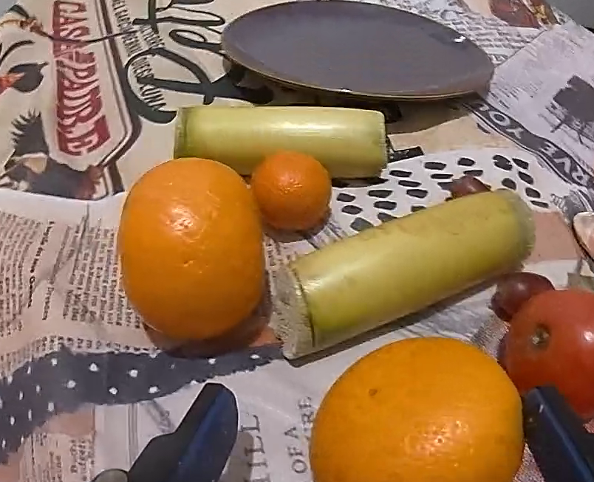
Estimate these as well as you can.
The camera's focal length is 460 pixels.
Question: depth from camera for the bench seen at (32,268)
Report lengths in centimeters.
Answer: Approx. 18.4 centimeters.

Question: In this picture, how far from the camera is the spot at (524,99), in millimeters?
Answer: Approx. 292 millimeters.

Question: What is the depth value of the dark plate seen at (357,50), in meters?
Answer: Approx. 0.325 meters.

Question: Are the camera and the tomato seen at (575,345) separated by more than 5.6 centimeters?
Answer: Yes.

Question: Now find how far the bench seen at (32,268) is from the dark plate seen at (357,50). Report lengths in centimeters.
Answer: Approx. 26.8 centimeters.

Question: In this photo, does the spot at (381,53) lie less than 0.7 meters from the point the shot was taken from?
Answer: Yes.

